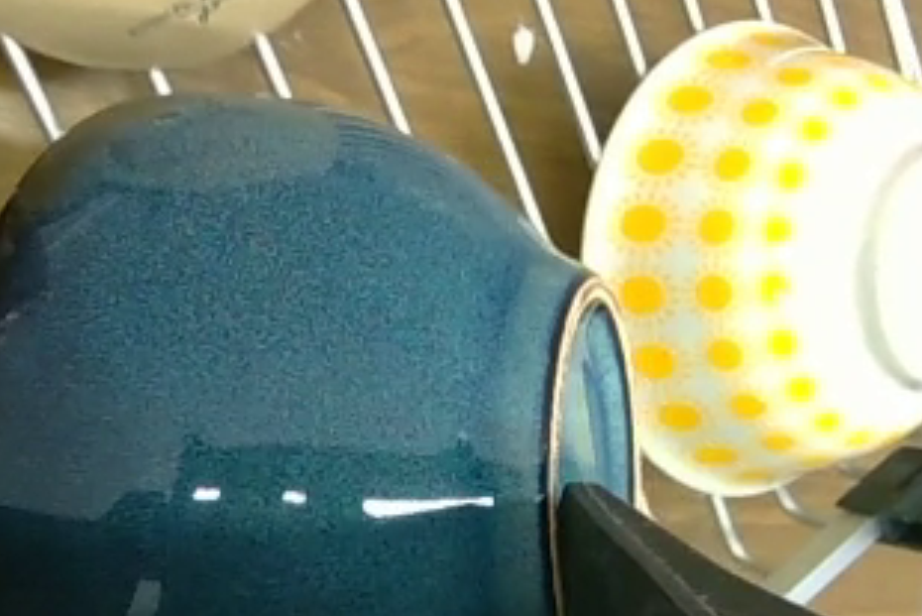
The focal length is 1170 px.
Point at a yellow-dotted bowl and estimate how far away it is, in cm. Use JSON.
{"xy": [804, 233], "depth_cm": 25.0}
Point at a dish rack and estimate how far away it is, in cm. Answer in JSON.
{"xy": [816, 540], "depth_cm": 30.3}
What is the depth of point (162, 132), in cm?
14.8
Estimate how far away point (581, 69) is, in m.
0.330
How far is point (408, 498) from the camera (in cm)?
12.7
